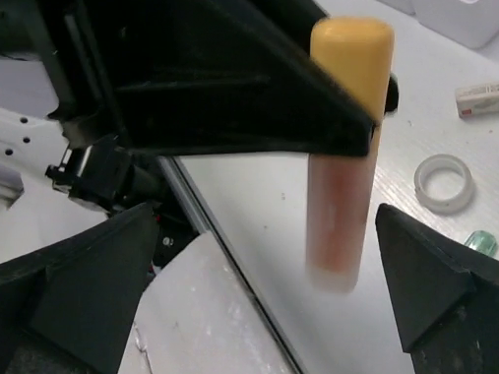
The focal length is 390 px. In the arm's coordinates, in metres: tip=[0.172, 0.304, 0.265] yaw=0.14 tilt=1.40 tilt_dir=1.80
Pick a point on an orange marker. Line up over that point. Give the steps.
Orange marker: at (337, 197)
Where the gripper would land: (404, 306)
Error right in the picture: about 0.031 m (as if seen from straight overhead; perspective puts the point's pixel left of the landing spot)
Error up in the picture: about -0.002 m
Picture right, in the arm's axes = (cos(yaw), sin(yaw)) = (cos(0.14), sin(0.14)) = (0.990, 0.140)
Picture up, in the arm's axes = (-sin(yaw), cos(yaw)) = (-0.140, 0.990)
Move = error right * picture right + error up * picture up = 0.031 * (0.990, 0.140) + (-0.002) * (-0.140, 0.990) = (0.031, 0.002) m
New position = tip + move = (0.172, 0.304) + (0.031, 0.002) = (0.203, 0.306) m
Length of the move = sqrt(0.031^2 + 0.002^2) = 0.031 m
Lined up to begin with (within 0.02 m)? 0.031 >= 0.02, so no
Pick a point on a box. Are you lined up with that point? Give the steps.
Box: at (468, 14)
Where the gripper would land: (404, 306)
Error right in the picture: about 0.112 m
Error up in the picture: about 0.247 m
Picture right, in the arm's axes = (cos(yaw), sin(yaw)) = (cos(0.14), sin(0.14)) = (0.990, 0.140)
Picture up, in the arm's axes = (-sin(yaw), cos(yaw)) = (-0.140, 0.990)
Move = error right * picture right + error up * picture up = 0.112 * (0.990, 0.140) + 0.247 * (-0.140, 0.990) = (0.076, 0.260) m
New position = tip + move = (0.172, 0.304) + (0.076, 0.260) = (0.248, 0.564) m
Length of the move = sqrt(0.076^2 + 0.260^2) = 0.271 m
Lined up (within 0.02 m)? 0.271 >= 0.02, so no
